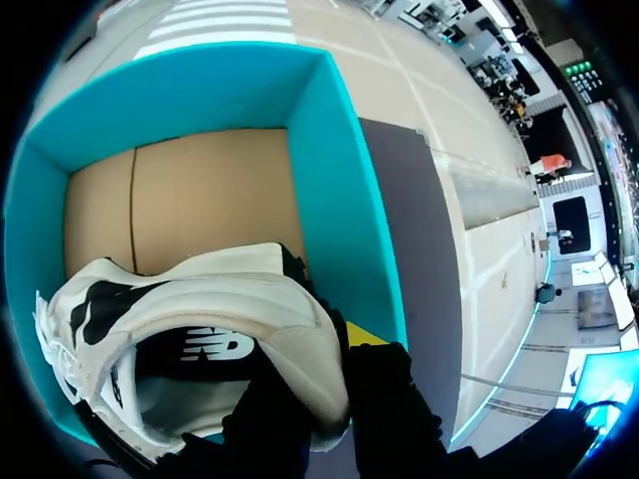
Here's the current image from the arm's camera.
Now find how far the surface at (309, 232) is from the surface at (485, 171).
124.2 in
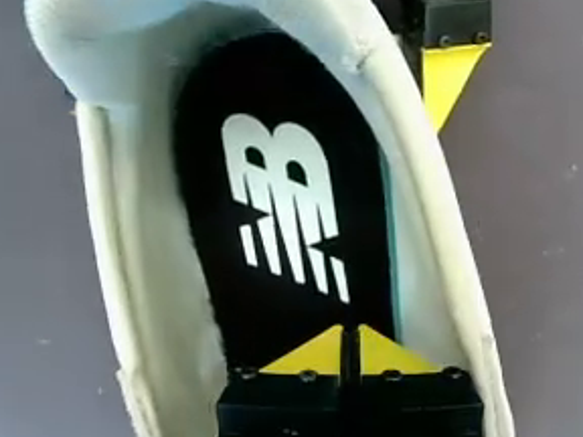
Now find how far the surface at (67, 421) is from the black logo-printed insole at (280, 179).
7.9 in
